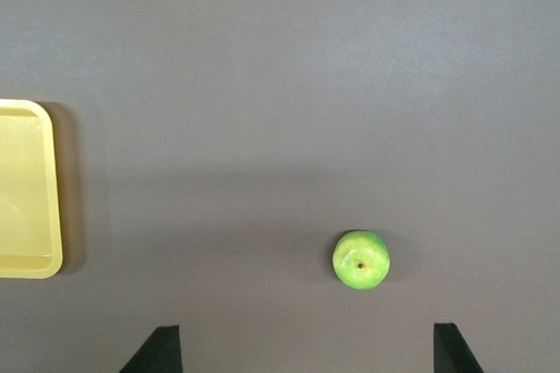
With the gripper as reference, the apple near [361, 258] sits to the right.
Measured along the approach axis, the fingertips are short of the apple near [361, 258] by 415 mm.
